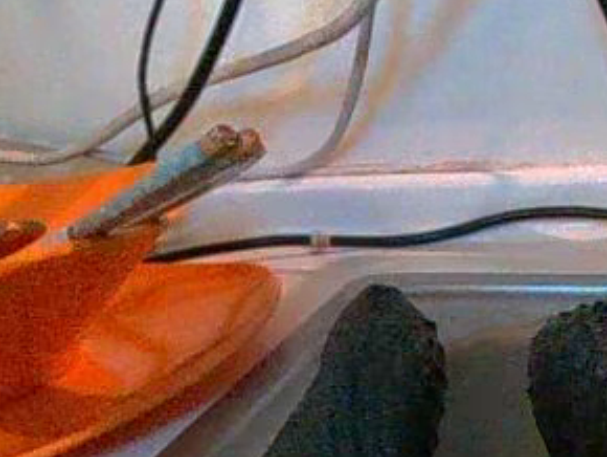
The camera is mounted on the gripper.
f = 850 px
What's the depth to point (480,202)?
0.425 m.
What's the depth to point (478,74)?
0.412 m.
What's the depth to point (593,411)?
0.078 m.
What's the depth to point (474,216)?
0.426 m.
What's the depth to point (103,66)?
0.491 m.
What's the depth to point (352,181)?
0.456 m.
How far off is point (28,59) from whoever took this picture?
0.514 m.
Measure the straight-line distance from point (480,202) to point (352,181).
0.072 m.
